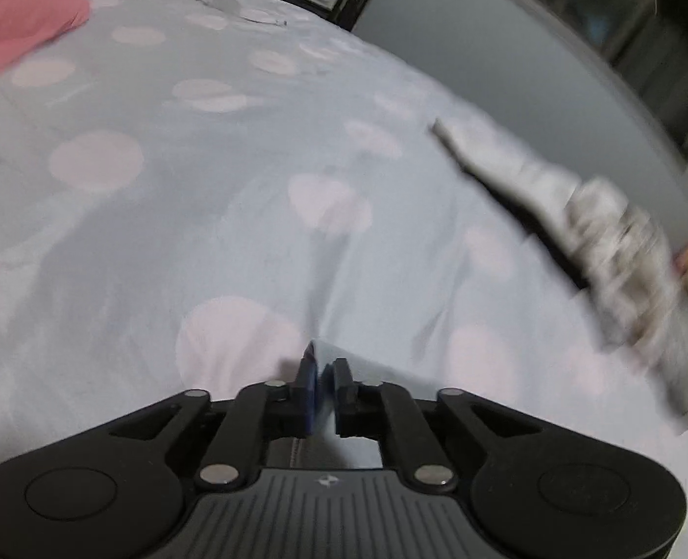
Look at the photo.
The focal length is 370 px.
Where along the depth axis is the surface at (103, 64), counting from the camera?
10.3 in
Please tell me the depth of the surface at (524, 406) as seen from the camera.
9.4 in
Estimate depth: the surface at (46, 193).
6.5 in
